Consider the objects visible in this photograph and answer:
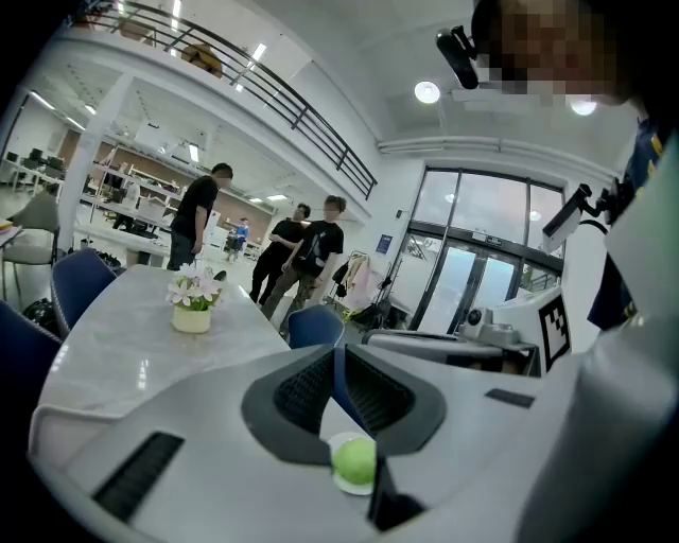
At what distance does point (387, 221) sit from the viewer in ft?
12.461

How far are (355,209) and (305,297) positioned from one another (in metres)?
2.948

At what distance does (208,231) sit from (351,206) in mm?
4195

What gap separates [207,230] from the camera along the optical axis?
12.892 ft

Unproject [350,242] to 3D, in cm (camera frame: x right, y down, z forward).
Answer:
(34.8, -73.2, 428.4)

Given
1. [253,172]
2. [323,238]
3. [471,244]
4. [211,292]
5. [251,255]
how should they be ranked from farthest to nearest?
1. [251,255]
2. [253,172]
3. [471,244]
4. [323,238]
5. [211,292]

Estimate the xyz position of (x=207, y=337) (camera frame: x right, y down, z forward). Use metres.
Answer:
(-0.417, 0.220, 0.407)

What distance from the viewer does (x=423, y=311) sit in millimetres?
3103

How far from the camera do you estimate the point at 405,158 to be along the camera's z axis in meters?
3.777

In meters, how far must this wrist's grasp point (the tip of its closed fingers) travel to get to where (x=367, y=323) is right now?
3.503

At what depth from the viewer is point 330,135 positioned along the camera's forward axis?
2841 millimetres

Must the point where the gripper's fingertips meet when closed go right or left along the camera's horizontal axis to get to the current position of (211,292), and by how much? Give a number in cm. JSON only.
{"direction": "left", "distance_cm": 38.8}

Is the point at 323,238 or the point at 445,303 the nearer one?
the point at 323,238

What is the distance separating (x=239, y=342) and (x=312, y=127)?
3.659m

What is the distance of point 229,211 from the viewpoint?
4.737 metres

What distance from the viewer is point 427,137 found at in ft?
9.603

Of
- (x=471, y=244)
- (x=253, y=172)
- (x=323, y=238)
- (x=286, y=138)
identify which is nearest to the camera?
(x=323, y=238)

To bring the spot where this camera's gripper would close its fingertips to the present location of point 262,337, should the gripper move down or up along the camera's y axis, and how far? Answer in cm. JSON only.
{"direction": "down", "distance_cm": 21.1}

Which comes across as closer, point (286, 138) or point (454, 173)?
point (286, 138)

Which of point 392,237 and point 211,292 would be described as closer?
point 211,292

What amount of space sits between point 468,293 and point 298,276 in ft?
10.639

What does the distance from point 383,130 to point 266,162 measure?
126.18 inches

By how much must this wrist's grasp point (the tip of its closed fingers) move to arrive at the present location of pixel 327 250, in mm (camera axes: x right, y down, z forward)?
(-121, -253, 1601)

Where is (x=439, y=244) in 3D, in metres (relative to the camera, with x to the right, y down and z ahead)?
(2.262, -0.553, 3.192)

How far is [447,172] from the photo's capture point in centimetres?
327.4

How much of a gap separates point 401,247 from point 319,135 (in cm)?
303.2

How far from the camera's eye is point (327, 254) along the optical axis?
5.673 ft
